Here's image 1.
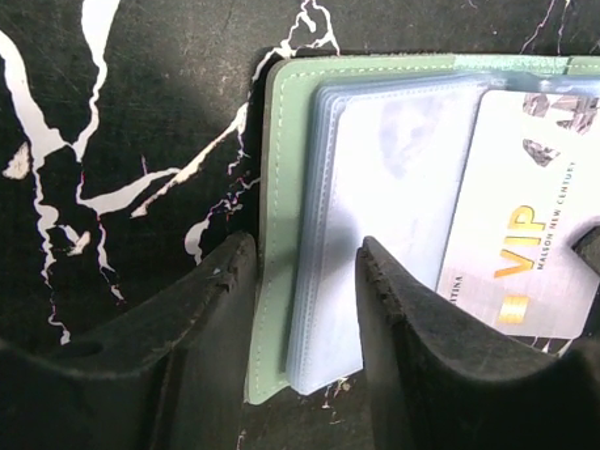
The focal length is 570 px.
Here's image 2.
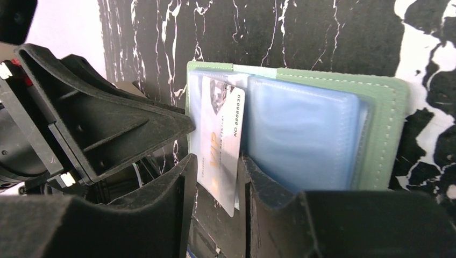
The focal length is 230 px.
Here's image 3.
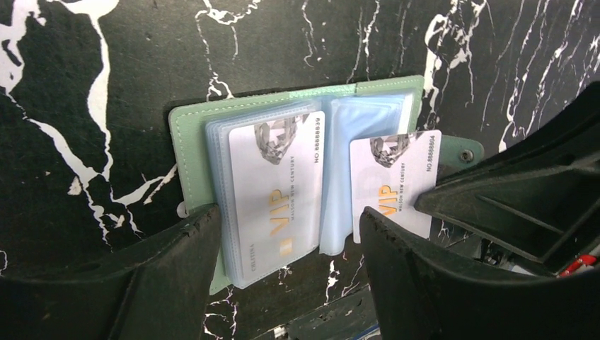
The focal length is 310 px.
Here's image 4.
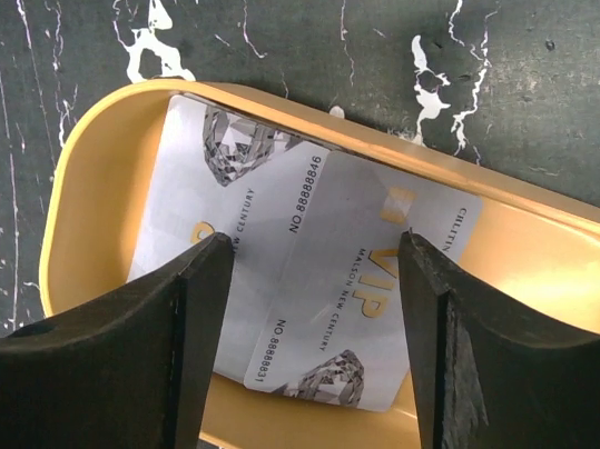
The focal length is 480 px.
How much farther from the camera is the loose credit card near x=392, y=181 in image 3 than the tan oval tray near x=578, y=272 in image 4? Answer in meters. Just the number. 0.04
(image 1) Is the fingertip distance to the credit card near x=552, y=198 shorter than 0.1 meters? Yes
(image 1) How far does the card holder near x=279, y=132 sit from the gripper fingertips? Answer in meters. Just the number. 0.03
